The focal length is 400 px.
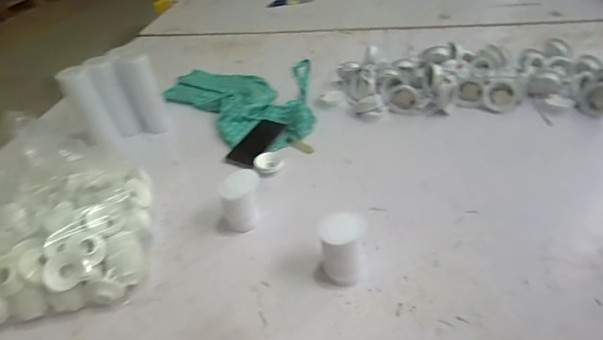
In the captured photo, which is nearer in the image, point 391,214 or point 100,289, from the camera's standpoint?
point 100,289

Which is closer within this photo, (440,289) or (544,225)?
(440,289)

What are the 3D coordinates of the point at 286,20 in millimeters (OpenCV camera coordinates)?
(-62, -603, 1621)

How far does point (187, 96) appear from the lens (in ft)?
3.712

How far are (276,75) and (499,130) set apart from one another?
651 millimetres

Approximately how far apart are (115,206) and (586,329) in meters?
0.739

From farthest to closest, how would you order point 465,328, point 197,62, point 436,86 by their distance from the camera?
point 197,62, point 436,86, point 465,328

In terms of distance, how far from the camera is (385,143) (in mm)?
875

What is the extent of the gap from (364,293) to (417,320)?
8.4 centimetres

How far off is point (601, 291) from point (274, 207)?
20.70 inches

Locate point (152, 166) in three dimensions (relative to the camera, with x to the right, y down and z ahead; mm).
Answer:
(-337, -8, 907)

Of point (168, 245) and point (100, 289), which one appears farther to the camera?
point (168, 245)

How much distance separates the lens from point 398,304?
1.925 ft

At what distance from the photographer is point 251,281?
0.641m

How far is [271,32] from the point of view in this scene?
4.988 feet

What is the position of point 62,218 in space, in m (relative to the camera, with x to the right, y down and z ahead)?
(-0.418, 0.084, 0.702)

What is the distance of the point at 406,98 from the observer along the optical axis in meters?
0.971

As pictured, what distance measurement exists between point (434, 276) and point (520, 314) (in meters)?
0.121

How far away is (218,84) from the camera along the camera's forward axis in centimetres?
116.6

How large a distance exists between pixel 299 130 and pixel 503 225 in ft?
1.555

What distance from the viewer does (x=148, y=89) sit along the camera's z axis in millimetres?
947

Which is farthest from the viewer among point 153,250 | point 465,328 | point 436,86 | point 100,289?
point 436,86

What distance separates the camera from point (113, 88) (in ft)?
3.120
